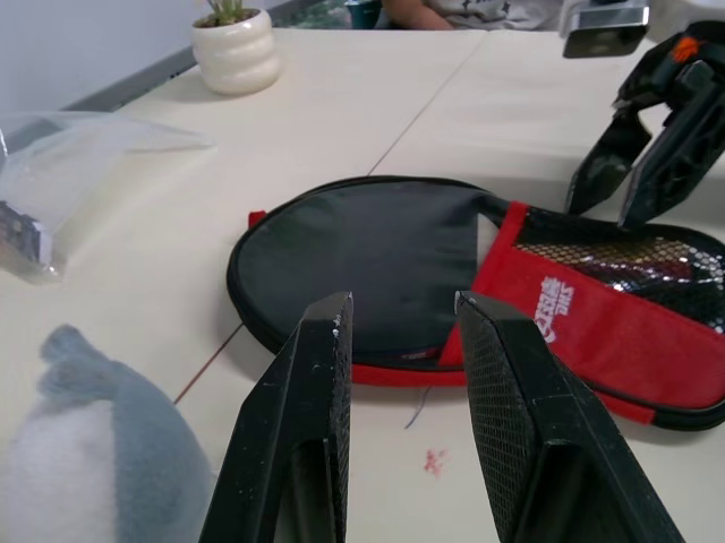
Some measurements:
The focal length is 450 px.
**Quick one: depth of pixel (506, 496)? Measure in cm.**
Pixel (506, 496) sits about 7.0 cm away.

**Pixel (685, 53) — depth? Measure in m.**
That's 0.210 m.

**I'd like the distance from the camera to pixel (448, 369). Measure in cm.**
It's roughly 20.4 cm from the lens.

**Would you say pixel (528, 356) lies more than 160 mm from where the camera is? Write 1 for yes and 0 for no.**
0

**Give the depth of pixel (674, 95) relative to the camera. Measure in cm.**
It's about 21.5 cm away.

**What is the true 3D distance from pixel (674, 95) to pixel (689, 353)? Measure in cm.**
12.5 cm

